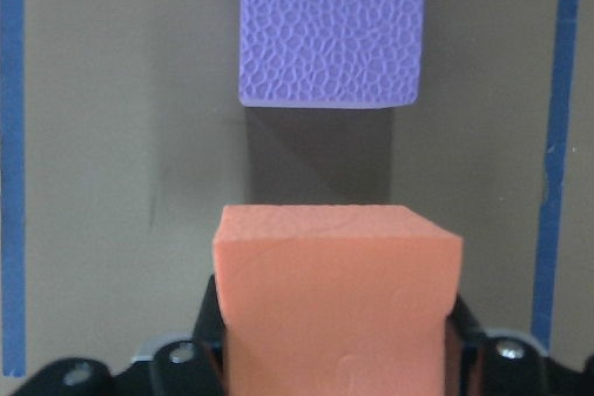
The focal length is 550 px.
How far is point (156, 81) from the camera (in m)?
0.237
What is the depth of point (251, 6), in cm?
17.1
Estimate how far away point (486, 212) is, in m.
0.251
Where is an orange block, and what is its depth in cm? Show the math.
Location: (336, 294)
Edge pixels: (227, 329), (444, 329)
Size in the image = 444 − 227 = 217 px
Physical size ≈ 5.2 cm
Depth = focal length × physical size ÷ size in the image = 550 × 5.2 ÷ 217 = 13.2 cm
